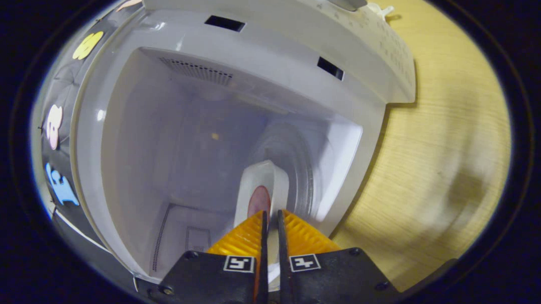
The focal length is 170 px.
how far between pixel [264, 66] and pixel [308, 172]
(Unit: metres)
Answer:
0.139 metres
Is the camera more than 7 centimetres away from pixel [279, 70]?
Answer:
yes
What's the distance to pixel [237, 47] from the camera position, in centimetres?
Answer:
7.3 centimetres
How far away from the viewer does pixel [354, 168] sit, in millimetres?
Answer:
134 millimetres
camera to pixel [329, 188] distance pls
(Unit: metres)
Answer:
0.151 metres
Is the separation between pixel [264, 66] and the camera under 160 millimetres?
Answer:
yes
